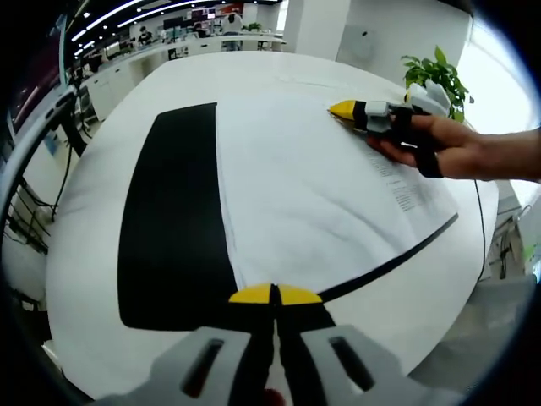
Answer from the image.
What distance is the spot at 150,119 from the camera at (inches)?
roughly 9.2 inches
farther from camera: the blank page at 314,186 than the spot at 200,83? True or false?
false
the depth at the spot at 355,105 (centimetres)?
roughly 20.5 centimetres
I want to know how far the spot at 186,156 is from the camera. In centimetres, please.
roughly 18.7 centimetres
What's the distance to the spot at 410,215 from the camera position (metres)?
roughly 0.163 metres
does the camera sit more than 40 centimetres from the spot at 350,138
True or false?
false
